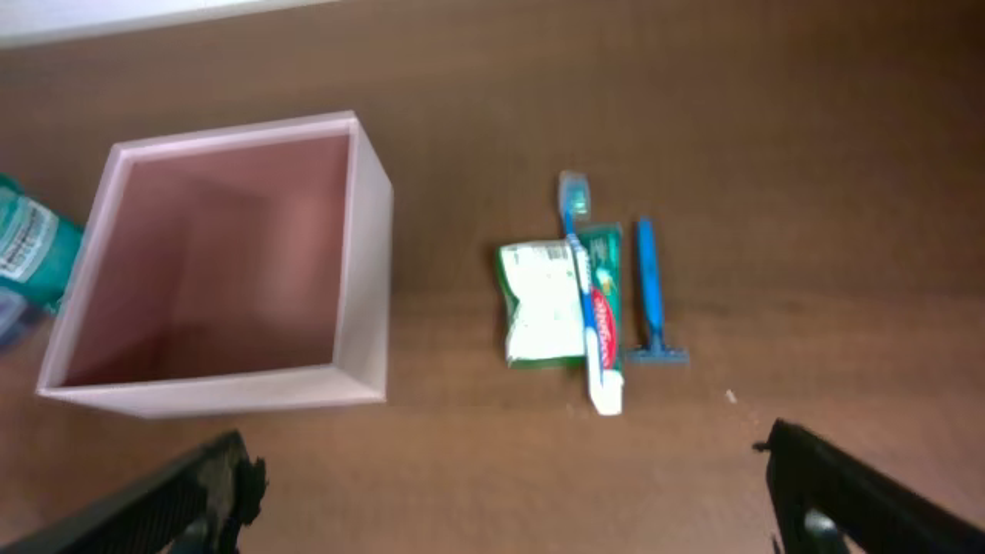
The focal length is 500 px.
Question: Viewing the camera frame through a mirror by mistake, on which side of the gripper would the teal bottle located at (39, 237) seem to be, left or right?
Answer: Right

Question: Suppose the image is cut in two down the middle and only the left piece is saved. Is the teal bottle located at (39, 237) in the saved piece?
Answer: Yes

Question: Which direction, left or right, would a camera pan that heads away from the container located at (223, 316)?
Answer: Right

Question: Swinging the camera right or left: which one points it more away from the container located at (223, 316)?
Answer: Right

